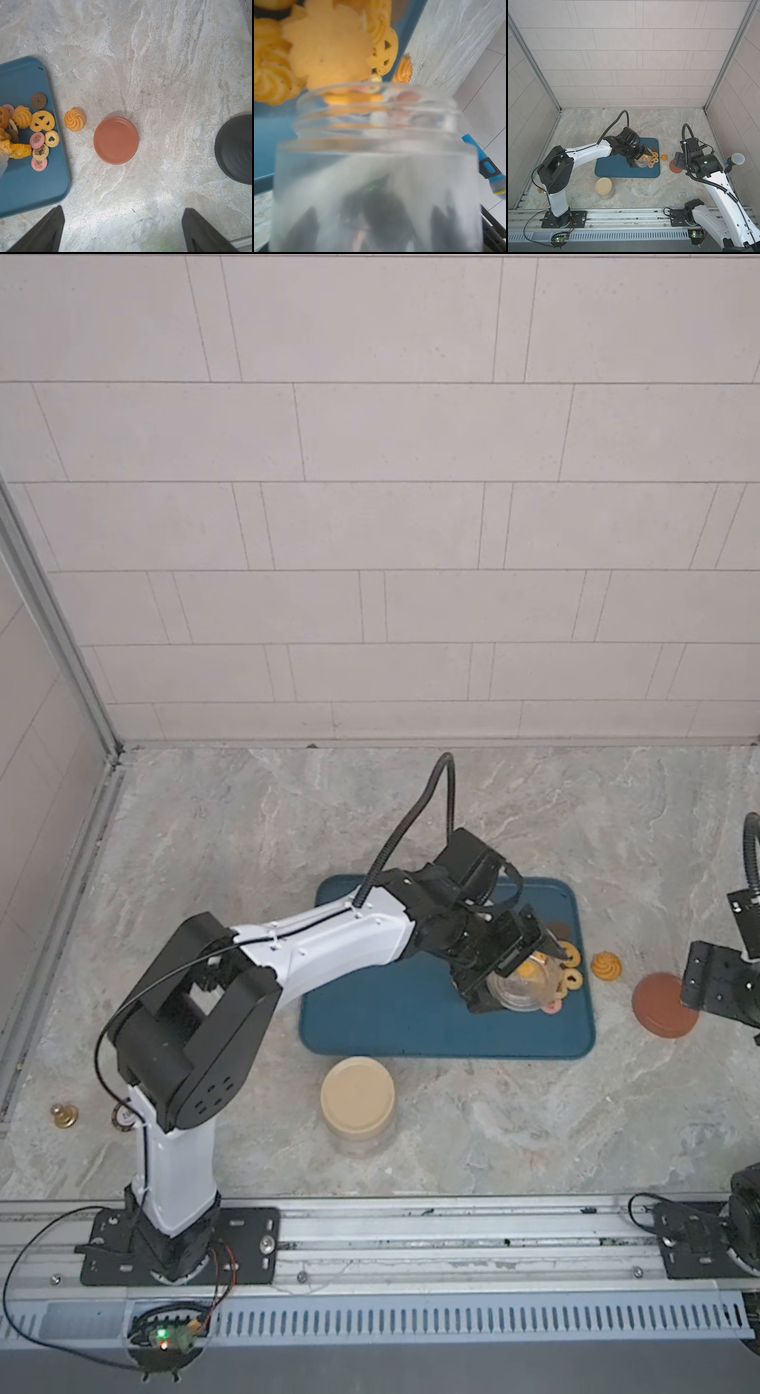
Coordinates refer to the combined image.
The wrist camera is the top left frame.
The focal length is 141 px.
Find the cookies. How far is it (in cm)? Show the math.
Location: (32, 128)
Endpoints: (30, 122), (54, 119)
Size in the image = √((54 − 30)² + (122 − 119)²) = 24 px
Real size ≈ 4.5 cm
Depth = focal length × real size ÷ size in the image = 141 × 4.5 ÷ 24 = 26.4 cm
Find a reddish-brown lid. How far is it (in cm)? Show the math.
Location: (116, 139)
Endpoints: (93, 140), (138, 140)
Size in the image = 138 − 93 = 45 px
Real size ≈ 8.2 cm
Depth = focal length × real size ÷ size in the image = 141 × 8.2 ÷ 45 = 25.7 cm
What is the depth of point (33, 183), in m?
0.276
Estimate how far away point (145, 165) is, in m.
0.267
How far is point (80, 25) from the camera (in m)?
0.286
